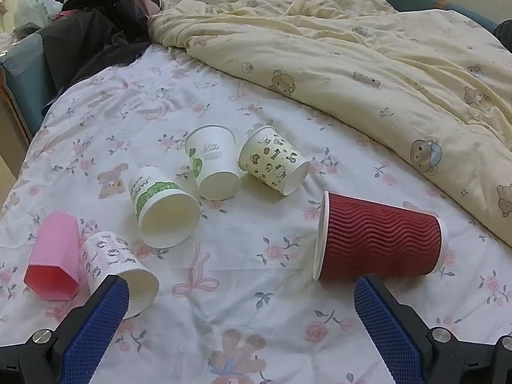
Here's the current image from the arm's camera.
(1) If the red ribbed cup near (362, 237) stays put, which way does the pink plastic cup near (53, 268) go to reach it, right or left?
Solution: right
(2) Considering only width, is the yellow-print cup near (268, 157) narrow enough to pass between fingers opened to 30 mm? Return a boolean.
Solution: false
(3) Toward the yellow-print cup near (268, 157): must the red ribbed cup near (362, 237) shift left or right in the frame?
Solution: left
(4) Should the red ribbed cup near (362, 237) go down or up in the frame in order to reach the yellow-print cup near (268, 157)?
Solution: up
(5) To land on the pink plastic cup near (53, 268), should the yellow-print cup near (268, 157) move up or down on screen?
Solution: down
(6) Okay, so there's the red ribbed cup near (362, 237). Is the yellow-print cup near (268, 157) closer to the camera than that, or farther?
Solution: farther
